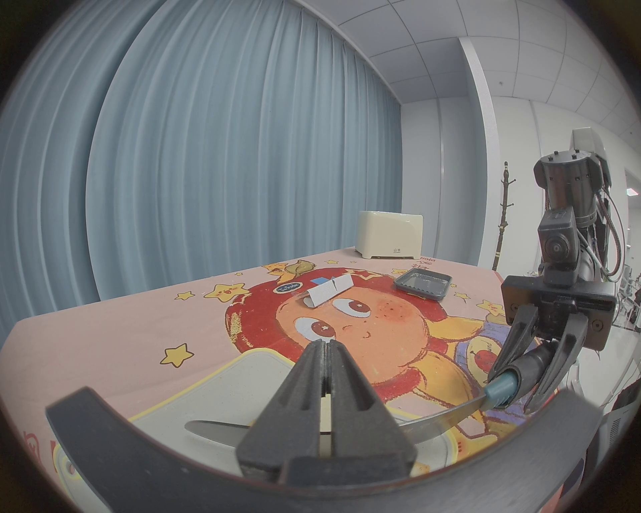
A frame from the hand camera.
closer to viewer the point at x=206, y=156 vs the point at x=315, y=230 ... the point at x=206, y=156
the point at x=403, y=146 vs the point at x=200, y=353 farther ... the point at x=403, y=146
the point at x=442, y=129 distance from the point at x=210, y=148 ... 3.0m
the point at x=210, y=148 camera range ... 0.6m
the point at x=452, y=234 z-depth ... 2.1m
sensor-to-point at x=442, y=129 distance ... 1.9m
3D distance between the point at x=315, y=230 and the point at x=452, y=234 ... 2.2m
